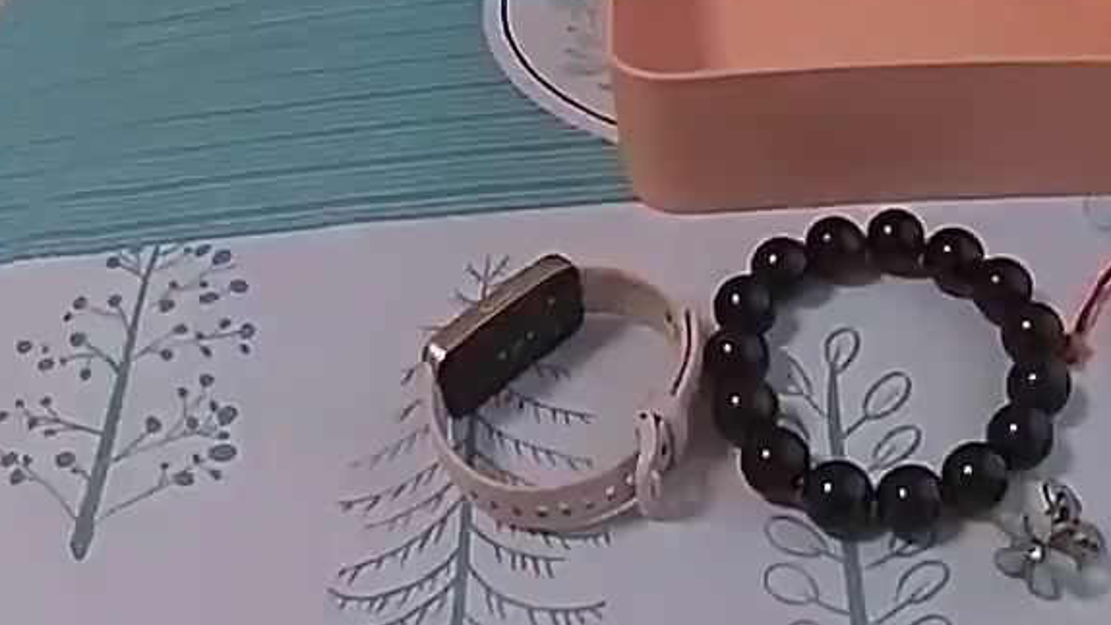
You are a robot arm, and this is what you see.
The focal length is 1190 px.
Measuring sideways from the pink tray located at x=827, y=22, which edge of the frame, right or left, could a ruler reach only in the longest distance? -> Left.
To keep the pink tray located at x=827, y=22 in the shot while discarding one half, left or right, which half goes? -> Left.
